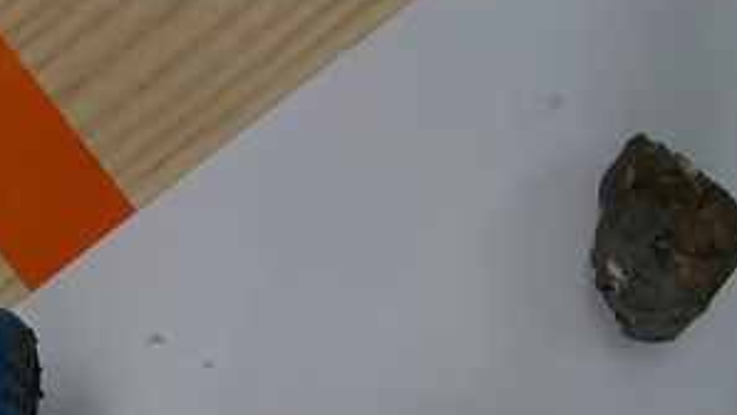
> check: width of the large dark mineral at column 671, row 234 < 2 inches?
Yes.
